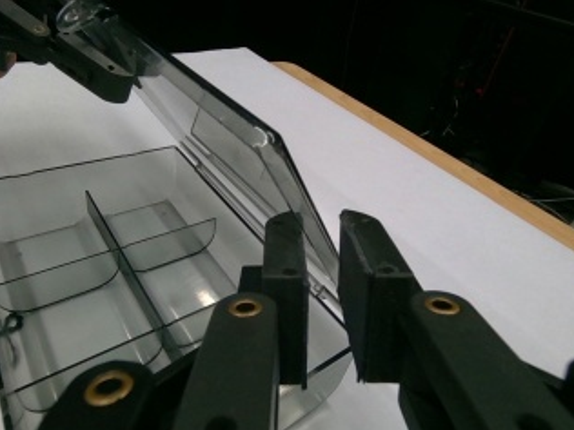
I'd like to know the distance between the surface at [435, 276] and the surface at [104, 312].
211 millimeters.
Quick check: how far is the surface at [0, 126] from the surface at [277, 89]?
297 millimeters.
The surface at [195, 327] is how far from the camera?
193 millimeters.
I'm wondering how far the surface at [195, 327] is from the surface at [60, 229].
125 millimeters.
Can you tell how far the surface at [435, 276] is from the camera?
275 millimeters.
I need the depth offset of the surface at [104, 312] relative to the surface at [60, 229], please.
-43 millimeters.
